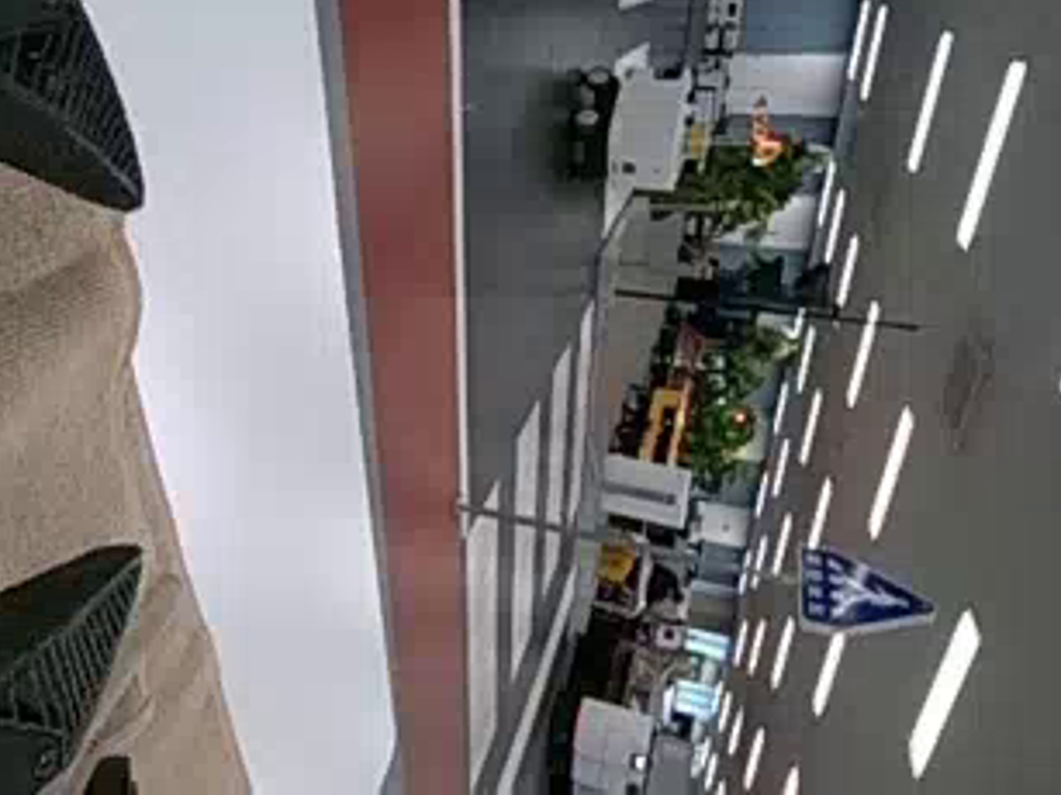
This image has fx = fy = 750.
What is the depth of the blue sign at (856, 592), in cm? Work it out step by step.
True size ≈ 41.0 cm
Opposite edges: (803, 592), (914, 592)
Size in pixels = 914 − 803 = 111 px
Depth = focal length × true size ÷ size in pixels = 750 × 41.0 ÷ 111 = 277.0 cm
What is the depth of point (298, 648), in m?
0.547
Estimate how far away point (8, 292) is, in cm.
24.7
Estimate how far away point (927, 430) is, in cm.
554.8
